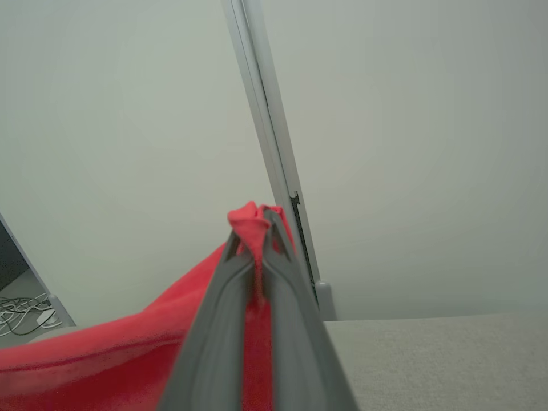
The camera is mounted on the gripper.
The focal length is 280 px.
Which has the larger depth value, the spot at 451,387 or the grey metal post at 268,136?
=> the grey metal post at 268,136
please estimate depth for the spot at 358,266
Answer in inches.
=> 27.7 inches
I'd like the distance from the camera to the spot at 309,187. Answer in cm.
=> 64.7 centimeters
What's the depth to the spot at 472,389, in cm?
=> 31.5 centimeters
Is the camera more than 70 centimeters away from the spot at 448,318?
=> no
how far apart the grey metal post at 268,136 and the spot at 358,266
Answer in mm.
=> 387 millimeters
